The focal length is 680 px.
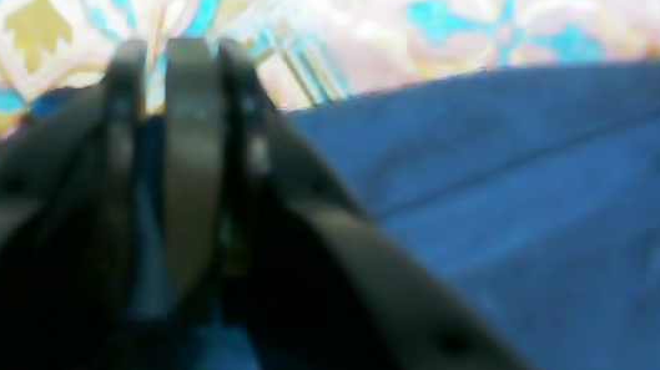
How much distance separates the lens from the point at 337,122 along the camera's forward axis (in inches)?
6.69

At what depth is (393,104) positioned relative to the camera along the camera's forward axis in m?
0.18

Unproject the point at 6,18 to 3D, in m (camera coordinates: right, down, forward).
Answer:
(-0.078, -0.040, 0.150)

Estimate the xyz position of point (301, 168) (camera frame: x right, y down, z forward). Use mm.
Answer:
(-4, -2, 92)

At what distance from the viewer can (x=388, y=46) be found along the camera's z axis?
7.24 inches

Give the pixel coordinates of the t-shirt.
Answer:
[616, 232]

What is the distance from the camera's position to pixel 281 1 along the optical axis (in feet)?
0.57

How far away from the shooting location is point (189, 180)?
9.3cm

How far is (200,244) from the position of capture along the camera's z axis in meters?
0.10

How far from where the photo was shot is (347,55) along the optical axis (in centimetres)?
18.0

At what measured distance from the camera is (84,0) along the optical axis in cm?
15.6

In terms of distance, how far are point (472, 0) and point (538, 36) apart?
2.1 cm
